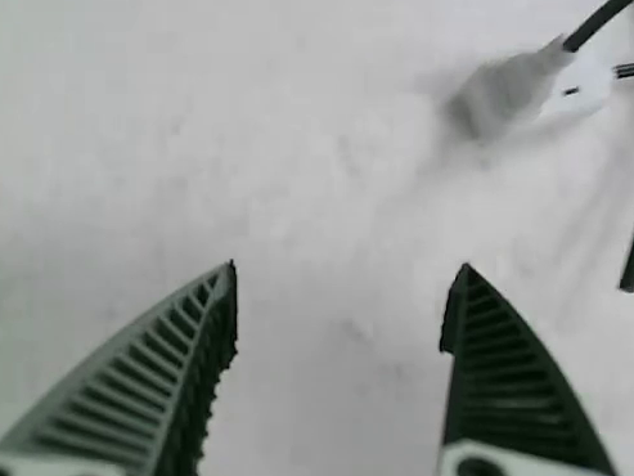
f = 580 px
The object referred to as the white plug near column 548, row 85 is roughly 6 cm long.
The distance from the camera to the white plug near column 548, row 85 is 21 cm.
